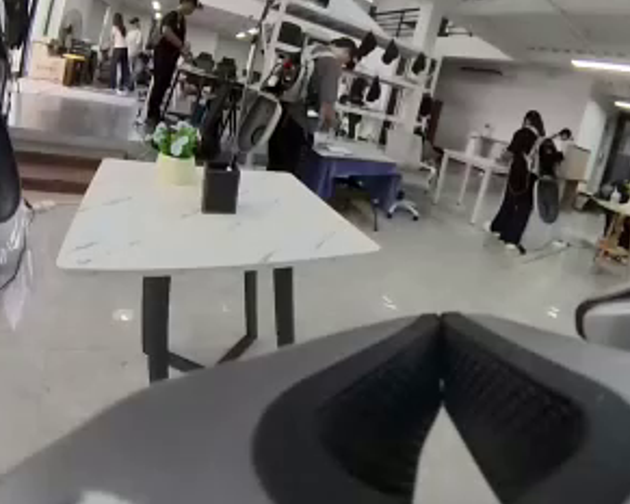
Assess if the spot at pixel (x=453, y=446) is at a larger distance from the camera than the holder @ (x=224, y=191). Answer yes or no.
Yes.

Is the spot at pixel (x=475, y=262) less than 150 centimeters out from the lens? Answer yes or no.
No.

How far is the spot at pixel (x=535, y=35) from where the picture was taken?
333 centimeters.

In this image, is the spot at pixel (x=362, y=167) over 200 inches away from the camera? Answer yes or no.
No.

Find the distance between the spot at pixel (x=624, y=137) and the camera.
342 centimeters.

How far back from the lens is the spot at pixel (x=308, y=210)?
105 centimeters.

